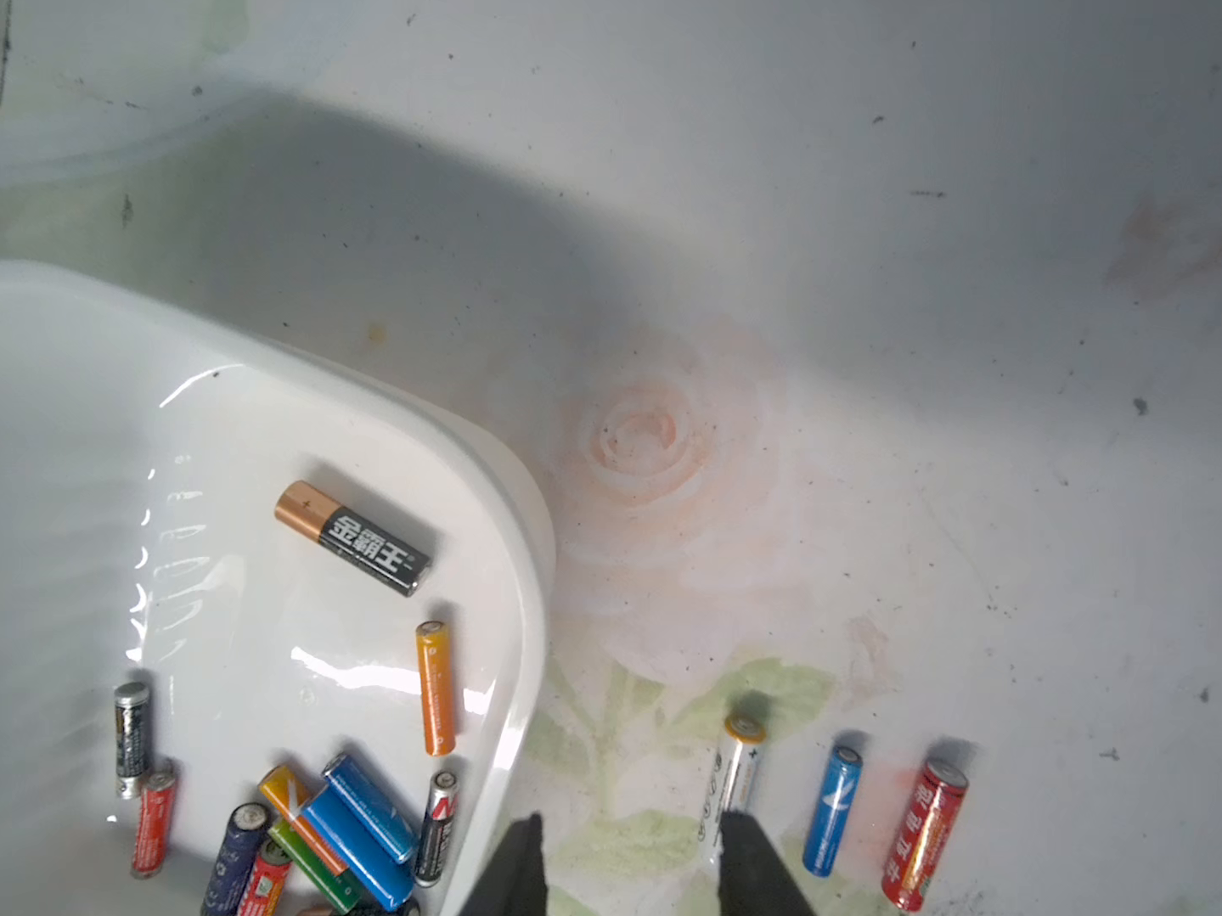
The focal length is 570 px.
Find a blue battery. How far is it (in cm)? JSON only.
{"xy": [836, 806], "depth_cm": 19.4}
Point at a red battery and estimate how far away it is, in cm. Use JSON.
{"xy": [926, 832], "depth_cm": 19.0}
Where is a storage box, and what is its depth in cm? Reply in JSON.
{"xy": [527, 604], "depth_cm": 12.7}
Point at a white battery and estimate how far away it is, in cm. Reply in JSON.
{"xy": [736, 761], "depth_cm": 18.9}
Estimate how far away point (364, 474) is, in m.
0.192
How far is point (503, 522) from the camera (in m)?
0.124
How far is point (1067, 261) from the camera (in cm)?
16.1
